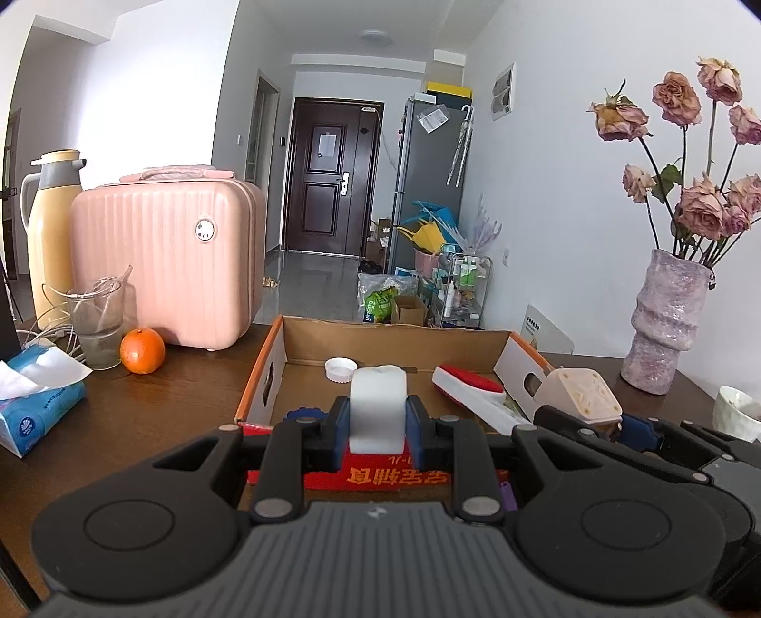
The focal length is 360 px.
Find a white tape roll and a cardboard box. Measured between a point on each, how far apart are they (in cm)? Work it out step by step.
White tape roll: at (379, 389), depth ~ 14.3 cm
Cardboard box: at (408, 310), depth ~ 224.8 cm
Difference in the image plane ~ 20.0 cm
Depth difference = 224.8 - 14.3 = 210.5 cm
Straight-line distance = sqrt(difference in the image plane**2 + depth difference**2) = sqrt(20.0**2 + 210.5**2) = 211.4 cm
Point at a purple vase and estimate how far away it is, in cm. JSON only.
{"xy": [672, 294], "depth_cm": 42.6}
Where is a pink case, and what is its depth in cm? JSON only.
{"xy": [191, 239], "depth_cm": 39.5}
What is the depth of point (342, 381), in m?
0.442
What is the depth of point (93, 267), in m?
0.392
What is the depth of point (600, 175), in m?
0.967
